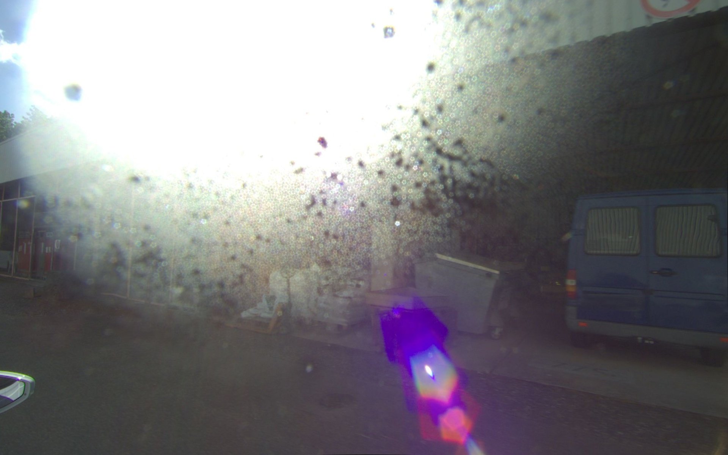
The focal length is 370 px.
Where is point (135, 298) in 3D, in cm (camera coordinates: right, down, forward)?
(-598, 161, 973)

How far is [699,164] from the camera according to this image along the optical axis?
12151mm

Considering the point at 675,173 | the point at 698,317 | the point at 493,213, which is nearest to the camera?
the point at 698,317

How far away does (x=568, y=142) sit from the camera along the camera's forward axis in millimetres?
11338

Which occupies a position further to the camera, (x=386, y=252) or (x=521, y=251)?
(x=521, y=251)

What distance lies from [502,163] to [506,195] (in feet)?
16.7

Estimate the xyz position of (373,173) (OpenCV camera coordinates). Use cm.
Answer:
(39, -254, 1601)

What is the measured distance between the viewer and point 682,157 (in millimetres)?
11713

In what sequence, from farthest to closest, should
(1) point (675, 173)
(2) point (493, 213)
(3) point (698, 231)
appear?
(2) point (493, 213)
(1) point (675, 173)
(3) point (698, 231)

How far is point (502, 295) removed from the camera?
6.67 m

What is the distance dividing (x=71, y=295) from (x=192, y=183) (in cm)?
1186

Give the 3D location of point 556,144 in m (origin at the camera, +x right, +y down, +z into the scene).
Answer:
(5.57, -2.52, 10.80)

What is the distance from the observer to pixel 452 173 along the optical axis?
15.3 metres

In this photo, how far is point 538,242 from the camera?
17.6m

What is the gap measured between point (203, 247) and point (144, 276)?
6.14 ft

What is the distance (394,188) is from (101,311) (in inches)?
510

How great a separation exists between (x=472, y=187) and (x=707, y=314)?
12467 millimetres

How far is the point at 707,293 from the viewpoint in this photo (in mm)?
4451

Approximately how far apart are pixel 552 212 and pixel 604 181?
2.97 meters

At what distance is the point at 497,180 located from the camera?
15.6 meters

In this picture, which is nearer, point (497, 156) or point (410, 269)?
point (410, 269)

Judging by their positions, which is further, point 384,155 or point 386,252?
point 384,155

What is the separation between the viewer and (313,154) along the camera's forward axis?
14317mm
